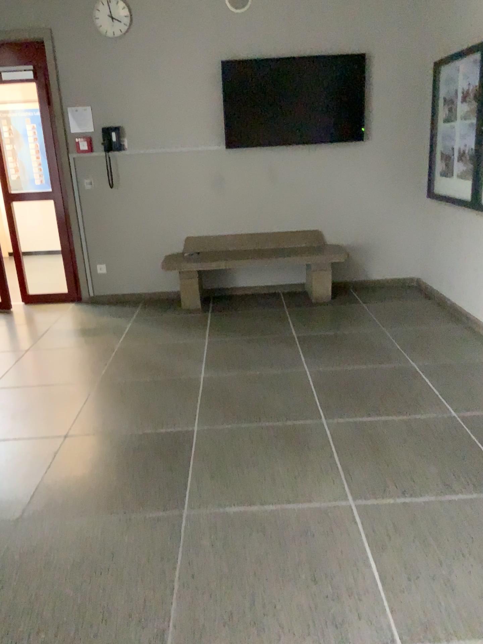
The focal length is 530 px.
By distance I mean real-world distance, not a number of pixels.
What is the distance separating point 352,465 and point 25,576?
1405 millimetres

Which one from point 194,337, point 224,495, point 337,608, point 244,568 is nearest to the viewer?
point 337,608

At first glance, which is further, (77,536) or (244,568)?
(77,536)

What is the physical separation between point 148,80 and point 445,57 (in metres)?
2.54

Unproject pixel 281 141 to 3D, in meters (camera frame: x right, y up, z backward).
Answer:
(0.38, 1.59, -4.87)

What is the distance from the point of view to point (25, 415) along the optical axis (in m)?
3.07

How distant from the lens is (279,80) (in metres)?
4.73

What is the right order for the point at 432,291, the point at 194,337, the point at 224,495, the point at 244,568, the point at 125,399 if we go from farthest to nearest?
the point at 432,291, the point at 194,337, the point at 125,399, the point at 224,495, the point at 244,568

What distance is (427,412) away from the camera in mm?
2873

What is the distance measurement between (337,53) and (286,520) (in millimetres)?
4177

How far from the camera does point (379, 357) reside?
11.9 feet

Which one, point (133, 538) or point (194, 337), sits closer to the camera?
point (133, 538)

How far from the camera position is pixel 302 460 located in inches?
98.4

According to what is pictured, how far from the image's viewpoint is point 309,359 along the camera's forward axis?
3.66 m

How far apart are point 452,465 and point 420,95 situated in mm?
3430

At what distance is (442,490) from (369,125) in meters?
3.69

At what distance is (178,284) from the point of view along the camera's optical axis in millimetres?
4980

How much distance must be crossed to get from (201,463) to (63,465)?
26.1 inches

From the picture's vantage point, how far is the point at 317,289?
4707 mm

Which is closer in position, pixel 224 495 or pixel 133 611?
pixel 133 611

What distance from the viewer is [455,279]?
173 inches

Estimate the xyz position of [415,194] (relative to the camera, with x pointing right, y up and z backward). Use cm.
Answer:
(157, 109, -481)

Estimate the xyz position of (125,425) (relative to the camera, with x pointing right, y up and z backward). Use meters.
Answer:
(-0.62, -0.60, -2.91)
